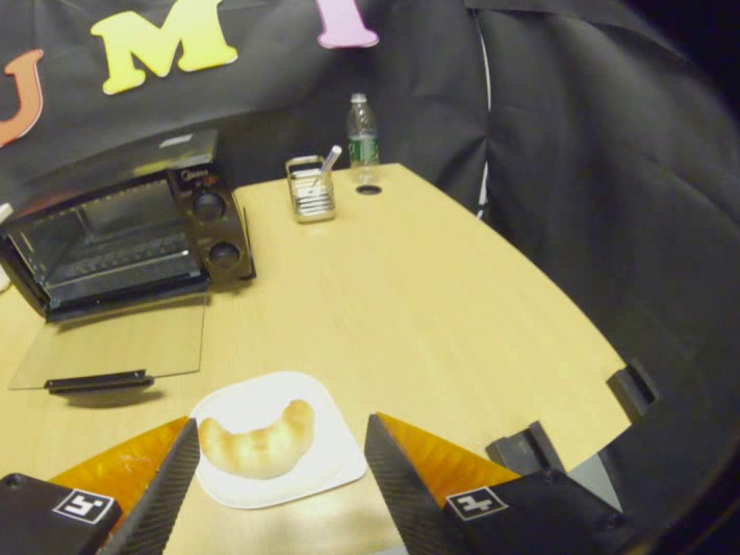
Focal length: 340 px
Along the camera's viewing axis, how much farther is the surface at (x=481, y=282) than the croissant at (x=257, y=440)?
About 202 mm.
Along the camera's viewing axis, how much farther is the small metal holder at (x=310, y=190) than the surface at (x=219, y=445)?
About 336 mm.
Along the camera's viewing axis, how much farther is the surface at (x=286, y=368) than the white plate at (x=328, y=461)?
About 82 mm.
Along the camera's viewing axis, how much farther is the surface at (x=443, y=105) than the surface at (x=44, y=238)?
About 582 mm.
Please report the distance between the lens and the surface at (x=323, y=448).
234 mm, roughly.
Guess how far the surface at (x=394, y=460) is from the lens.
Roughly 105 mm.
